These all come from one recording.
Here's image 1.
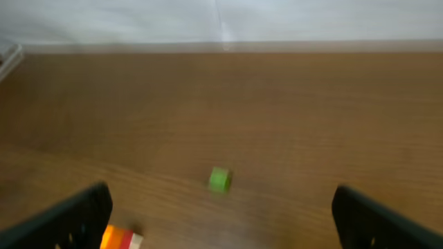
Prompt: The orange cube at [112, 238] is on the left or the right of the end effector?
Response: left

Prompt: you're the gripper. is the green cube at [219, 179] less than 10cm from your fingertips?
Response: no

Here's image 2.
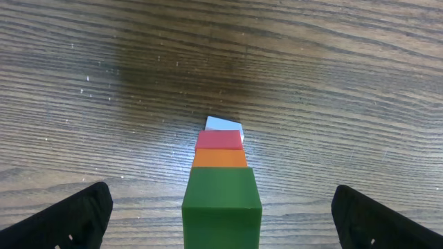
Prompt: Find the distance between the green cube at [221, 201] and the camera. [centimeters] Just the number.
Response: 7.7

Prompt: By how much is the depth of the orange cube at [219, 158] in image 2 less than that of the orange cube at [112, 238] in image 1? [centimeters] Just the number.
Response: 19.2

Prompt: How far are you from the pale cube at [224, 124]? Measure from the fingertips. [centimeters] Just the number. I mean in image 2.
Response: 7.5

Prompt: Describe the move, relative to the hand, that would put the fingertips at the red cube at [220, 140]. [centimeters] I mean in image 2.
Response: left by 0.1, up by 0.5, forward by 3.9

